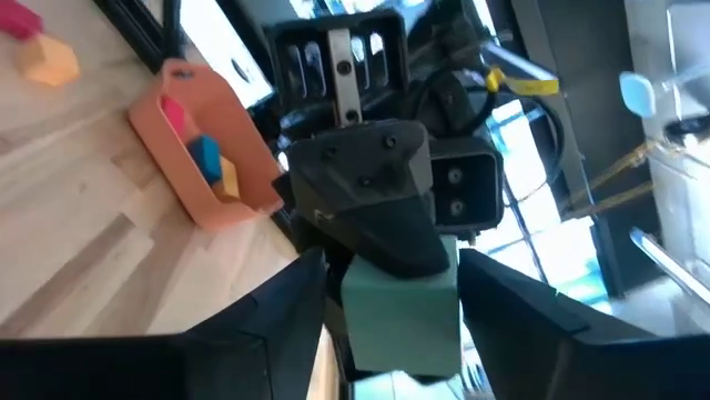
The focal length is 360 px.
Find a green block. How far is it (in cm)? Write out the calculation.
Location: (403, 312)
Endpoints: (344, 311), (458, 305)
Span in the image = √((458 − 344)² + (311 − 305)²) = 114 px
Real span ≈ 3.2 cm
Depth = focal length × real span / span in the image = 360 × 3.2 / 114 = 10.1 cm
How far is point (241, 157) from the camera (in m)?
0.54
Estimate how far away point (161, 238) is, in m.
0.38
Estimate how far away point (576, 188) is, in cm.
322.8
